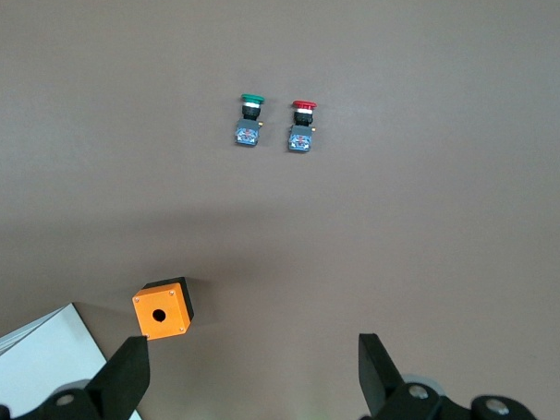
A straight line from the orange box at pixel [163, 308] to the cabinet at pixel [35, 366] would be nineteen centimetres long.
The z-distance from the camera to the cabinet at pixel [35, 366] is fifty centimetres.
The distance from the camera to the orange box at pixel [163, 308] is fifty-eight centimetres.
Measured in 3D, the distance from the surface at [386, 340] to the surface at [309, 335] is fourteen centimetres.
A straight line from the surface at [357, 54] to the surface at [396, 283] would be forty centimetres long.
